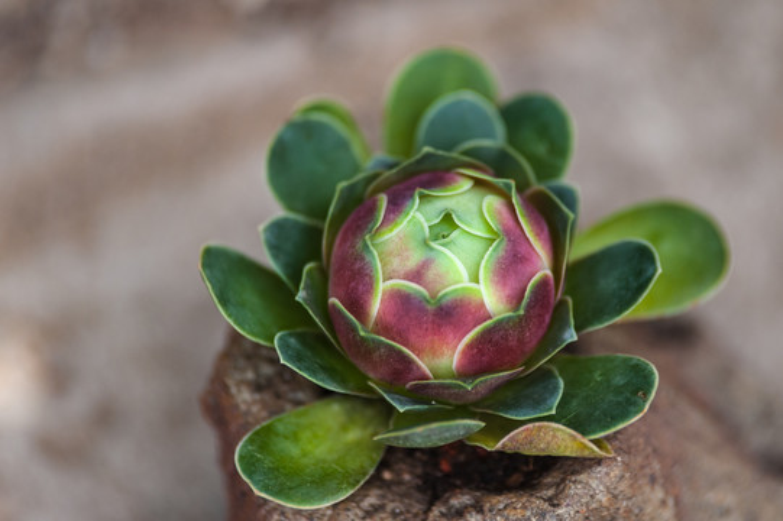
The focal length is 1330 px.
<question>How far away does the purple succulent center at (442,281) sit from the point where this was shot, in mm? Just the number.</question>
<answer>237</answer>
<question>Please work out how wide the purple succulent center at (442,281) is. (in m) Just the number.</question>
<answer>0.041</answer>
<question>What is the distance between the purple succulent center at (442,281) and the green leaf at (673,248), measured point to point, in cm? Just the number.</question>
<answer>7.0</answer>
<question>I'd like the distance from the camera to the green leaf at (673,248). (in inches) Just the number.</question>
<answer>11.2</answer>
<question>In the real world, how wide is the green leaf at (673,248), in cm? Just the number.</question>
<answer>2.6</answer>
